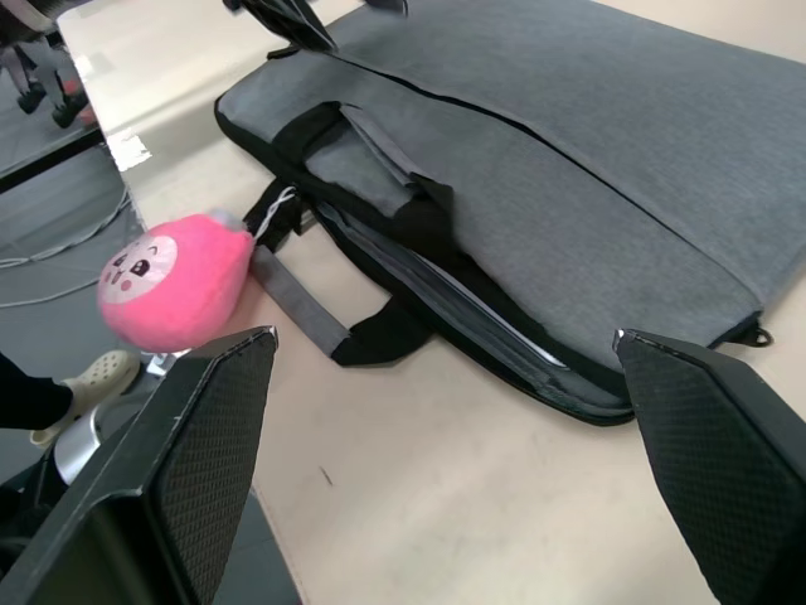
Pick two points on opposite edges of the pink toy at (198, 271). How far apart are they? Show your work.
True span ≈ 8.9 cm
Endpoints: (114, 330), (249, 236)
Span in the image = √((249 − 114)² + (330 − 236)²) = 165 px
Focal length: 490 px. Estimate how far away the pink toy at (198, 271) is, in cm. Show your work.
Depth = focal length × true span / span in the image = 490 × 8.9 / 165 = 26.4 cm
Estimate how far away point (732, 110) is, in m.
0.275
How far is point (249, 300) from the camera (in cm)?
30.7
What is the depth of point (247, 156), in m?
0.391
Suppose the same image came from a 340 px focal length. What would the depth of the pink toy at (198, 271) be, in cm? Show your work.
Depth = focal length × true span / span in the image = 340 × 8.9 / 165 = 18.3 cm
